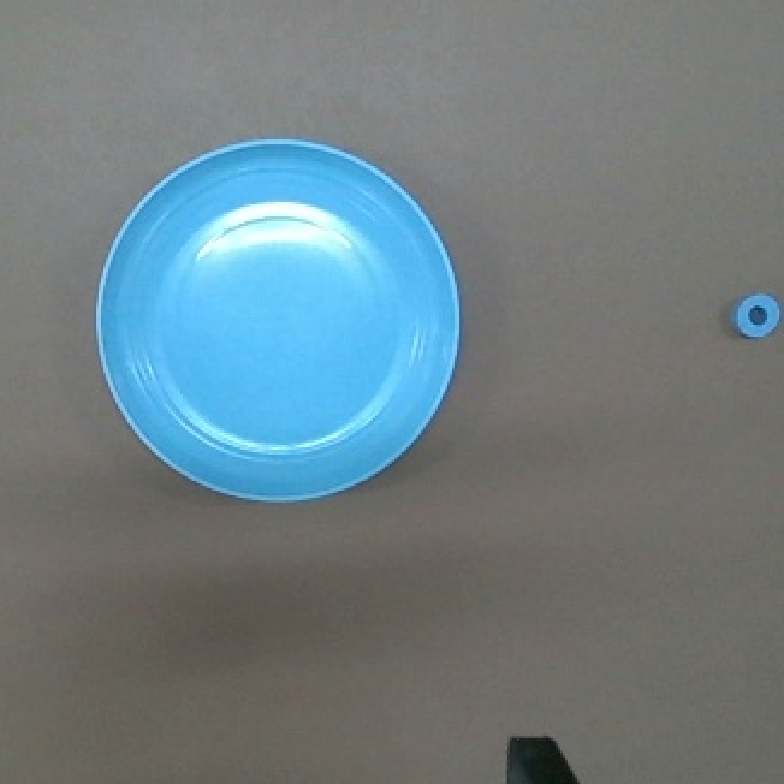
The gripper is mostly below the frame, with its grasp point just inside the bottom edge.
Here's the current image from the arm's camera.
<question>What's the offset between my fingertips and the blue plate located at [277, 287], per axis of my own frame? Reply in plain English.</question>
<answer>To get to the blue plate: 0.1 centimeters right, 9.6 centimeters up and 36.9 centimeters forward.</answer>
